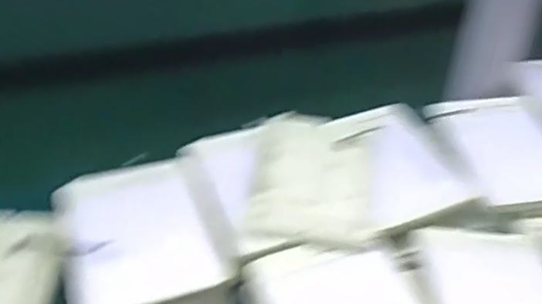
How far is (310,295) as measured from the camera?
0.405 metres

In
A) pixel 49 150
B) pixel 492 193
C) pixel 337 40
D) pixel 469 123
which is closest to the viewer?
pixel 492 193

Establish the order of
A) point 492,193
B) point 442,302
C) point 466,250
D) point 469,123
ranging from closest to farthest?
point 442,302 < point 466,250 < point 492,193 < point 469,123

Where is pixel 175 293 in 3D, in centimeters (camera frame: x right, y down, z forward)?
(-6.5, 9.8, 41.3)

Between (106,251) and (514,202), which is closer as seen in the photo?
(106,251)

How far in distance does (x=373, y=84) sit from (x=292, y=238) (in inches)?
19.83

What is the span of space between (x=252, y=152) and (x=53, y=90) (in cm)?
36.9

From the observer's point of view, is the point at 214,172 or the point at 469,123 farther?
the point at 469,123

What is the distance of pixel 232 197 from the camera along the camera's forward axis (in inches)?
18.01

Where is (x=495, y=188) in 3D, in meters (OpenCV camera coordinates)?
(0.188, 0.031, 0.489)

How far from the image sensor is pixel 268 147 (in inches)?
19.46

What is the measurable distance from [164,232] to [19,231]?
121 mm

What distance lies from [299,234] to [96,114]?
17.56 inches

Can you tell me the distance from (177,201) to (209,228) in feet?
0.129

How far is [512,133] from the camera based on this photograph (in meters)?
0.531

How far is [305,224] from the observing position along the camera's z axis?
432 millimetres

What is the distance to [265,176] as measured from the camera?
0.467 meters

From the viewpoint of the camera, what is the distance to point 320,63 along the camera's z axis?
88.8 centimetres

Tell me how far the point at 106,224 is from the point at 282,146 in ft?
0.497

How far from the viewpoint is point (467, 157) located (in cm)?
51.9

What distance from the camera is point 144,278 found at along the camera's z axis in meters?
0.417

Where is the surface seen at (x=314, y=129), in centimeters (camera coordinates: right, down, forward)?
(3.8, -1.9, 51.8)

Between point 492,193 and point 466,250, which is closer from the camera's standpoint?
point 466,250
